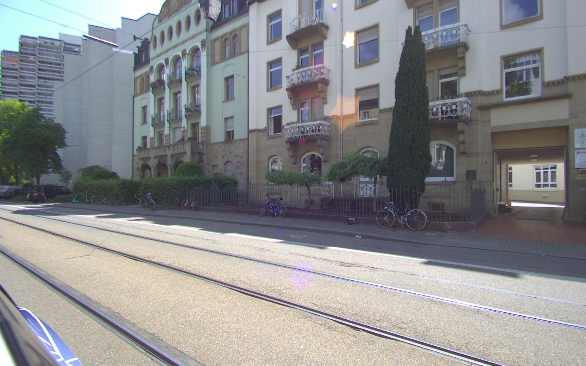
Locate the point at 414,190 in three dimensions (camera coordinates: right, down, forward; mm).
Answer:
(4489, 306, 10880)

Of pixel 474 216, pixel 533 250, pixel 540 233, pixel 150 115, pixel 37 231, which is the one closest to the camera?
pixel 533 250

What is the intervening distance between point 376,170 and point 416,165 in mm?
1784

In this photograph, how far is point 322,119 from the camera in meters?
19.3

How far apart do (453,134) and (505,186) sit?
1311 centimetres

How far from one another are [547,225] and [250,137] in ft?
60.8

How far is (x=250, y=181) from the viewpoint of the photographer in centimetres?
2383

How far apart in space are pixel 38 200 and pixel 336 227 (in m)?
36.3

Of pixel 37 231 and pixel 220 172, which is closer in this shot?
pixel 37 231

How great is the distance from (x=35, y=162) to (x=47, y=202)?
10682 millimetres

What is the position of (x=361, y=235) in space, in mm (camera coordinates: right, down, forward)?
(2313, 1648, 9696)

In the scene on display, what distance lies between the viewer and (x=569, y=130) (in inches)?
509

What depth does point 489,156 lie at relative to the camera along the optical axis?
1412cm

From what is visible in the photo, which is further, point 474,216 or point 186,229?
point 474,216

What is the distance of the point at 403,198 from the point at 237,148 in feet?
54.1

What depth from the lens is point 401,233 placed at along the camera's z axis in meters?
10.0

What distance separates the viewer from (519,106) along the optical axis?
44.1 ft

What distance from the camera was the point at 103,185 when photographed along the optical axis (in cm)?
2689

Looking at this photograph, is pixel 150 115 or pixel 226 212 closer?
pixel 226 212

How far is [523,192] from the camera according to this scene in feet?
107

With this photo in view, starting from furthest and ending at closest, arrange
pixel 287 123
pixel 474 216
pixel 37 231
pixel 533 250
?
pixel 287 123
pixel 474 216
pixel 37 231
pixel 533 250

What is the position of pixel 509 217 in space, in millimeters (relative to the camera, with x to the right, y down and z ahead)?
(10069, 1563, 13882)

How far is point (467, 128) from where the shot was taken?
14.6m
